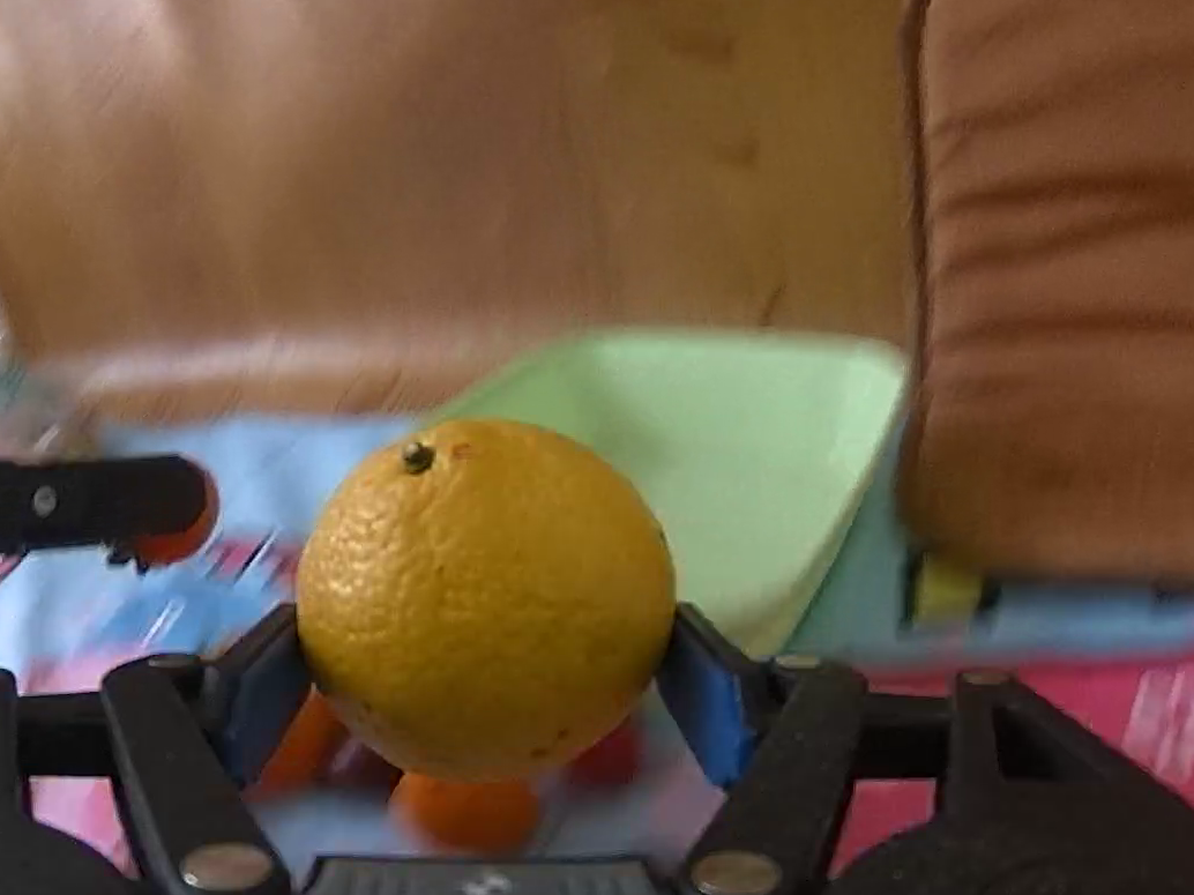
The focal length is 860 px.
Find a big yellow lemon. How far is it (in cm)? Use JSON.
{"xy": [485, 580], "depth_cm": 10.3}
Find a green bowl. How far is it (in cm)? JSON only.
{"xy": [747, 439], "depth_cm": 35.1}
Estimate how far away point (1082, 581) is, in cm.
22.7
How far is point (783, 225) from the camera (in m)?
0.41
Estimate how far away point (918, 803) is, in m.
0.18
